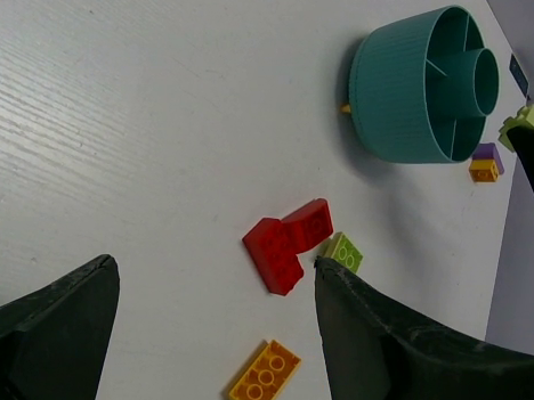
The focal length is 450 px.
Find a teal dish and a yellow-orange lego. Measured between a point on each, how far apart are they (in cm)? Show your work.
Teal dish: at (423, 81), depth ≈ 38.3 cm
Yellow-orange lego: at (270, 370), depth ≈ 39.1 cm
Offset across the image ≈ 28.3 cm
Depth offset = 39.1 - 38.3 = 0.8 cm
Total distance = sqrt(offset across the image^2 + depth offset^2) = sqrt(28.3^2 + 0.8^2) = 28.3 cm
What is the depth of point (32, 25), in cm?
26.4
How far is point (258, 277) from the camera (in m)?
0.401
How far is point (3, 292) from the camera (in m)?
0.263
